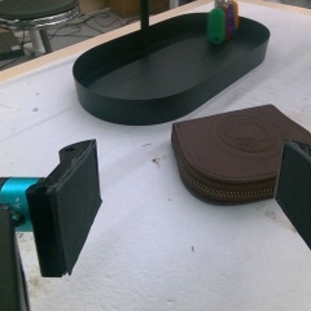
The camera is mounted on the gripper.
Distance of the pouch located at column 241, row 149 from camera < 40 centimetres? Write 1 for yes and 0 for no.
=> 1
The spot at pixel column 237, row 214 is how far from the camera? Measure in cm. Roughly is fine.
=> Roughly 20 centimetres.
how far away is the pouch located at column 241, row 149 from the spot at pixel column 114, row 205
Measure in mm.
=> Close to 103 millimetres.
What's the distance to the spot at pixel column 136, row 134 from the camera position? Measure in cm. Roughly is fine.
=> The spot at pixel column 136, row 134 sits about 27 centimetres away.
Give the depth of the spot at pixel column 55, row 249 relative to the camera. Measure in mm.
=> It's about 76 millimetres away.
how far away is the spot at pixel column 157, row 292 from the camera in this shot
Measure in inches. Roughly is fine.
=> Estimated at 6 inches.
